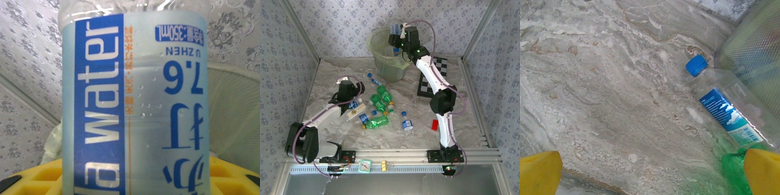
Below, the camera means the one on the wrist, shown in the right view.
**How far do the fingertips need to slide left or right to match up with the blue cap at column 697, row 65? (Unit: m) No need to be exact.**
About 0.07 m right.

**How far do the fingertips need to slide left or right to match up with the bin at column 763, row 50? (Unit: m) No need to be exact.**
About 0.15 m right.

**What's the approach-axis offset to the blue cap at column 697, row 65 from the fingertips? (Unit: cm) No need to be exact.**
About 19 cm, forward only.

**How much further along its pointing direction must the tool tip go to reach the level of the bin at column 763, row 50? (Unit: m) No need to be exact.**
0.17 m in the pointing direction.

